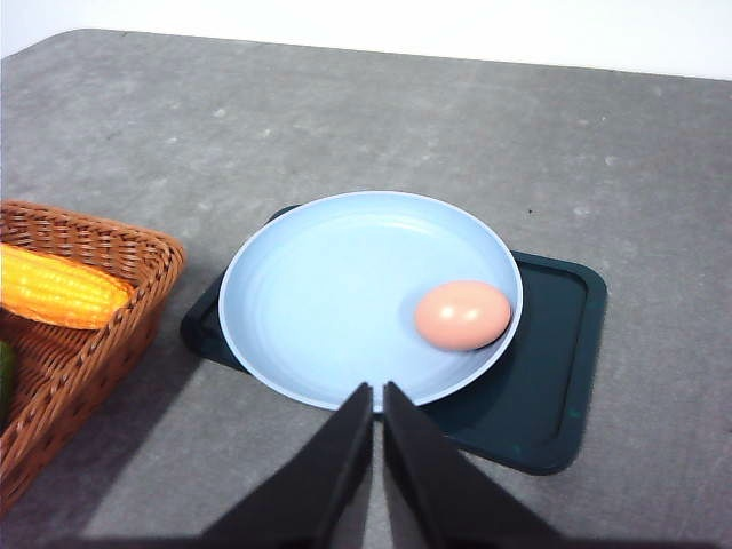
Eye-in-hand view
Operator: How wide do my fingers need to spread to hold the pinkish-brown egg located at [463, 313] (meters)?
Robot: 0.057m, roughly.
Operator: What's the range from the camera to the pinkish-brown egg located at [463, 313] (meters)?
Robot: 0.302m.
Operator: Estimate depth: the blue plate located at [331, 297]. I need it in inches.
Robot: 14.4in or so.
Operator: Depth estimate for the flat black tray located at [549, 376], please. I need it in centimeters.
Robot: I'd say 31.4cm.
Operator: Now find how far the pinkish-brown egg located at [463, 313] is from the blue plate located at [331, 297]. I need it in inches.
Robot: Somewhere around 4.1in.
